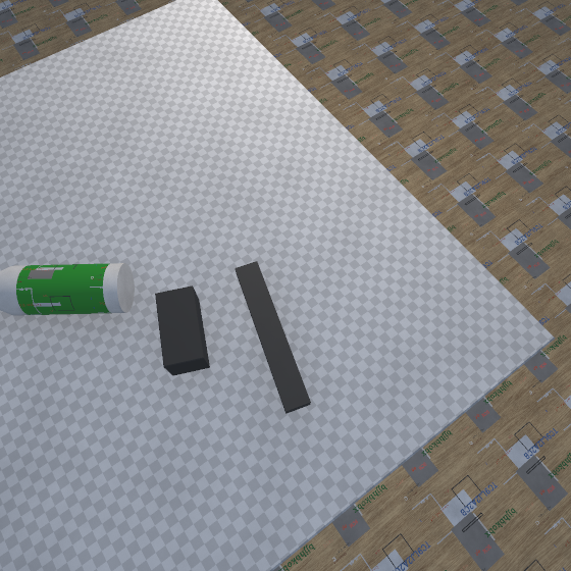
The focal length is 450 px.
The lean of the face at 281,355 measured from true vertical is 90 degrees.
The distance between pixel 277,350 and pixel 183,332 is 102 mm.
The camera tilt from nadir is 24 degrees.
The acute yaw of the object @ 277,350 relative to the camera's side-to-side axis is 70 degrees.
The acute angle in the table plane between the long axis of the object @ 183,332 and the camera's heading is 12 degrees.
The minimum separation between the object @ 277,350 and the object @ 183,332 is 51 mm.
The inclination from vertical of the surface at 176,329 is 90 degrees.
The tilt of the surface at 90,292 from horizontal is 32 degrees.
